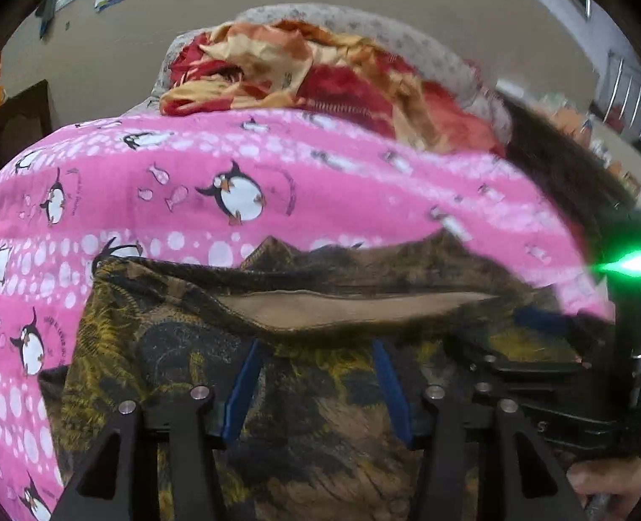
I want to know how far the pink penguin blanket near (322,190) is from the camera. 19.8 centimetres.
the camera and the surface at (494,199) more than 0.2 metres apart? Yes.
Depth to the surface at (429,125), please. 64.5 centimetres.
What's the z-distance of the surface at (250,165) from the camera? 19.4 centimetres.
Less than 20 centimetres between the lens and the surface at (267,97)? No.
